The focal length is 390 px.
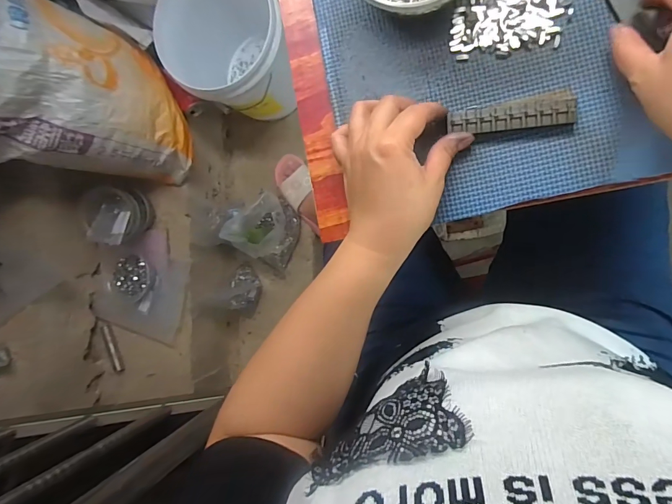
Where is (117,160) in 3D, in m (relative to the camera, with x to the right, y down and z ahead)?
(-0.451, -0.192, 0.842)

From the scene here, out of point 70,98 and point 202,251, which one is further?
point 202,251

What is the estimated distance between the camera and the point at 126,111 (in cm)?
78.0

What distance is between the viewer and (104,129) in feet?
2.555

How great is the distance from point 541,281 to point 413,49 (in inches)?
11.13

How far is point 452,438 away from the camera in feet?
0.678

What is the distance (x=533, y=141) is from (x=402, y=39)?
0.143m

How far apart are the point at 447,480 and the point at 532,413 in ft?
0.194

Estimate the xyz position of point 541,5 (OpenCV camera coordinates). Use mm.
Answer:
(167, -199, 299)

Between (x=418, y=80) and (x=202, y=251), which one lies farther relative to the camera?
(x=202, y=251)

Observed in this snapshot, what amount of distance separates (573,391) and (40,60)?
876 mm

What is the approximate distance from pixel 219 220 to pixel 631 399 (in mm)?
982

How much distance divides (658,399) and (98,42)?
950 mm

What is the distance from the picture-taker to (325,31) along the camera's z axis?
348mm

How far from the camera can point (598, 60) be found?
0.290 meters

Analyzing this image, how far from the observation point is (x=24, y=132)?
2.415ft

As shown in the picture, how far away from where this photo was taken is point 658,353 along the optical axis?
1.270ft

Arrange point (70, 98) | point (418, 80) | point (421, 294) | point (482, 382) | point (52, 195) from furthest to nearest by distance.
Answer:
point (52, 195) > point (70, 98) > point (421, 294) > point (418, 80) > point (482, 382)

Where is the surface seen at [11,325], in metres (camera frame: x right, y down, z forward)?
(-0.731, 0.166, 0.936)

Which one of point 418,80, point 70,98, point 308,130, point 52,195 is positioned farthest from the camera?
point 52,195

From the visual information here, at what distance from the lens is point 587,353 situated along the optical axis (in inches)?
12.50

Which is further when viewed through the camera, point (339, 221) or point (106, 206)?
point (106, 206)

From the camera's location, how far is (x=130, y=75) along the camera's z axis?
2.632 ft
